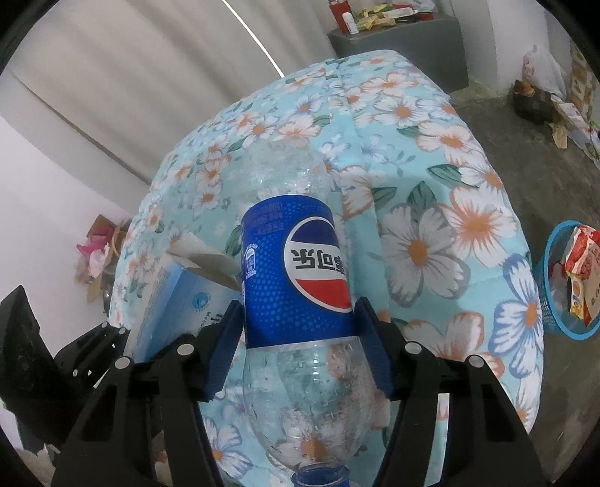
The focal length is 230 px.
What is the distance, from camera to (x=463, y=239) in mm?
130

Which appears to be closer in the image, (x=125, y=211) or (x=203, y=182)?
(x=203, y=182)

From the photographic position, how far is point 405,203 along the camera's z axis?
0.535 ft

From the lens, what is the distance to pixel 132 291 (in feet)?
0.974

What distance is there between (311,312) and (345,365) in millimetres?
28

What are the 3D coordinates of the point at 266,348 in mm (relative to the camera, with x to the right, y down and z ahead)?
(-13, 44, 92)

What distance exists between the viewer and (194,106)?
0.929 meters

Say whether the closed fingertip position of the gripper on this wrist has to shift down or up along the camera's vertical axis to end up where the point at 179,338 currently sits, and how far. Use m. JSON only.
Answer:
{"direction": "down", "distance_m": 0.032}

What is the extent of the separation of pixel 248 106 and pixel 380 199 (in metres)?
0.340

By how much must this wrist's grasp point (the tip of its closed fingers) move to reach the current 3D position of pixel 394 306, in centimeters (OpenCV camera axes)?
(6.2, 0.2, 0.8)

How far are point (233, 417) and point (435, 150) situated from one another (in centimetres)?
28.6

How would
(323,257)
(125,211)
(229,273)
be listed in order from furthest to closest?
(125,211) → (229,273) → (323,257)

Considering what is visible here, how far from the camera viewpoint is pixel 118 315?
30.1cm

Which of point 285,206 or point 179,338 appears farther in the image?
point 179,338

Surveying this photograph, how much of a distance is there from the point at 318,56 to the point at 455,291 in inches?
45.19

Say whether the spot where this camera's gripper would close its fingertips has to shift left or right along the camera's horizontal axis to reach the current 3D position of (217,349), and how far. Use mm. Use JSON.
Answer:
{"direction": "left", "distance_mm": 31}

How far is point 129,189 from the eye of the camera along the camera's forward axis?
43.14 inches

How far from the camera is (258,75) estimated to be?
85.9 cm

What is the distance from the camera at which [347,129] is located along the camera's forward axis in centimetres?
22.3

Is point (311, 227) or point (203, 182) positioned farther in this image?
point (203, 182)

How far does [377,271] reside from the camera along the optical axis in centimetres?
15.0

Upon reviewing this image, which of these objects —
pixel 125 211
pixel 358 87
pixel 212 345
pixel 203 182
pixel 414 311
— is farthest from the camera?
pixel 125 211

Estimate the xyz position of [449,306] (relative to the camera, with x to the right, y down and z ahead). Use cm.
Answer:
(9.6, 3.8, 11.9)

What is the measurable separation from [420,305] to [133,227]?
0.526 metres

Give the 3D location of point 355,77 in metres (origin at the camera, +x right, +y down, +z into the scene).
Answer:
(0.089, -0.261, 0.277)

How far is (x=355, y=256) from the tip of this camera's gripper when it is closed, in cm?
5.8

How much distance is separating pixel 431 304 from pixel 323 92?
0.304 metres
